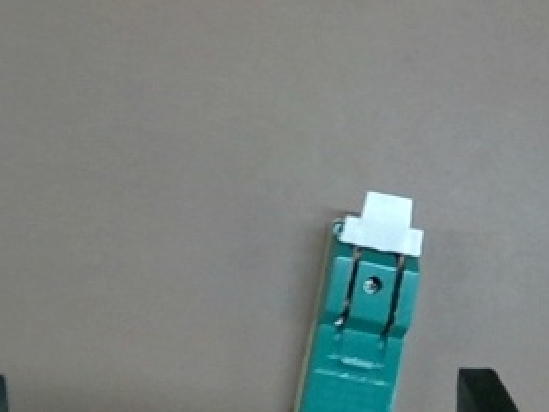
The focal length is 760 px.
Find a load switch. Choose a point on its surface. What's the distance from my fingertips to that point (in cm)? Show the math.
Where the fingertips would meet: at (236, 388), depth: about 16.4 cm
Load switch: at (361, 358), depth: about 36.4 cm
Forward = object depth - fingertip depth = 36.4 - 16.4 = 20.0 cm
Right of the fingertips: about 4.7 cm
Down from the fingertips: about 6.1 cm
Total distance = sqrt(forward^2 + right^2 + down^2) = sqrt(20.0^2 + 4.7^2 + 6.1^2) = 21.4 cm
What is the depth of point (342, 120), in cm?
42.2
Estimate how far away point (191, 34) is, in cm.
42.8
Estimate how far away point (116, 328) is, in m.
0.393
